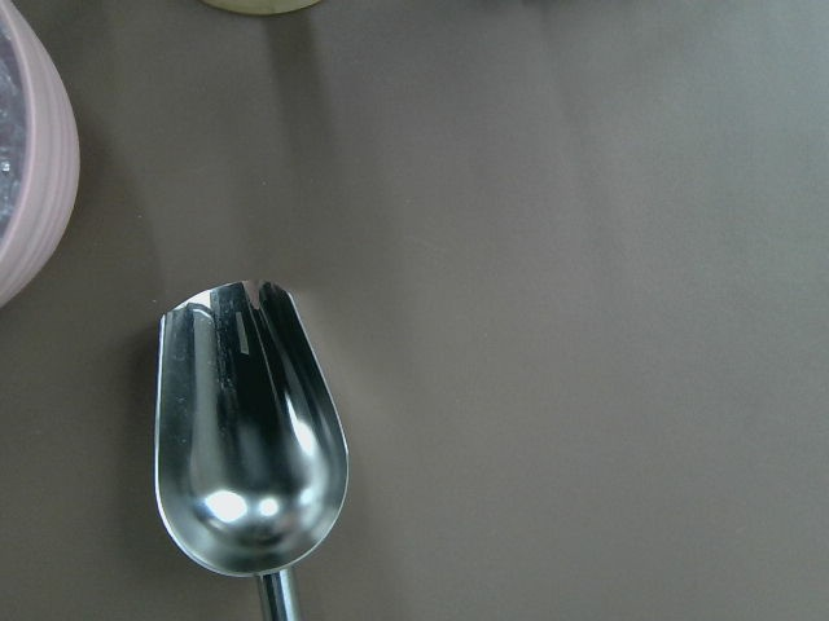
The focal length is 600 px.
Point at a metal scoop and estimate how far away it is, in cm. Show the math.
Position in the image: (251, 453)
Opposite edges: (251, 281), (251, 575)
Span in pixels = 575 - 281 = 294 px
Real span: about 15.0 cm
Depth = focal length * real span / span in pixels = 600 * 15.0 / 294 = 30.6 cm
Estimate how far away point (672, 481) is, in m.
0.336
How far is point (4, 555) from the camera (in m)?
0.338
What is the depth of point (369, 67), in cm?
33.0
